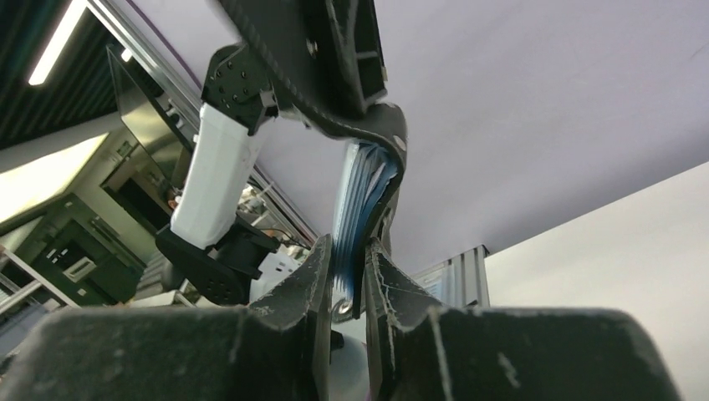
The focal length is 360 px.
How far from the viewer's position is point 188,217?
0.398 m

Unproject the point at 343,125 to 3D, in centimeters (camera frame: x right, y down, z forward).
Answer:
(-0.3, -2.8, 13.1)

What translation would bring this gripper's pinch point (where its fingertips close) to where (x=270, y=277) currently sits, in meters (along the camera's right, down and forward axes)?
(-0.098, 0.075, 0.288)

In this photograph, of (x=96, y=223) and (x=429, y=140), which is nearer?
(x=429, y=140)

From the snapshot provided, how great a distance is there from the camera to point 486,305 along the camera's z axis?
58.5 cm

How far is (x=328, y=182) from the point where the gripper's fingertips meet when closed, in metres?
0.595

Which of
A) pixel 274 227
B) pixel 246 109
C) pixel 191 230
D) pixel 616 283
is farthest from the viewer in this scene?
pixel 274 227

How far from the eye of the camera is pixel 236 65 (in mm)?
298

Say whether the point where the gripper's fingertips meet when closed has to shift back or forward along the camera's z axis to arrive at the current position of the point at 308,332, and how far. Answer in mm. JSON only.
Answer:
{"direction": "back", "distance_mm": 87}

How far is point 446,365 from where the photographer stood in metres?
0.033

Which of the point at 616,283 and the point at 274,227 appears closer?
the point at 616,283

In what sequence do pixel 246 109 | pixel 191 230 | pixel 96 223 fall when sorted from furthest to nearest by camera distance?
pixel 96 223 → pixel 191 230 → pixel 246 109

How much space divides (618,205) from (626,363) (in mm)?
664

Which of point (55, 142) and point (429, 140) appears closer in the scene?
point (429, 140)

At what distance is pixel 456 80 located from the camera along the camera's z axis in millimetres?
587

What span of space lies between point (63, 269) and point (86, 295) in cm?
38.9

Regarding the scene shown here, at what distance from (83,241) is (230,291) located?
4.859 metres

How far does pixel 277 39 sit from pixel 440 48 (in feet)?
1.691

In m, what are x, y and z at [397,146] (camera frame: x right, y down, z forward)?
(0.017, -0.021, 0.138)

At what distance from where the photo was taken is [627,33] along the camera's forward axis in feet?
1.645

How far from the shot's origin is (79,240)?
165.08 inches

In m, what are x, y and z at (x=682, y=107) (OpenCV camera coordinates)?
(0.485, -0.139, 0.527)

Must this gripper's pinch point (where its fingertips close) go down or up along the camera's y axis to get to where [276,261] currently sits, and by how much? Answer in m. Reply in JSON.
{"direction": "down", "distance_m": 0.058}

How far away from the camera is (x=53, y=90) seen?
10.573 ft

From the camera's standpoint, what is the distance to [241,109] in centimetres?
32.2

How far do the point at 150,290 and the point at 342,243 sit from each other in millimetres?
722

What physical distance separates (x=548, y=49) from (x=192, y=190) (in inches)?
20.94
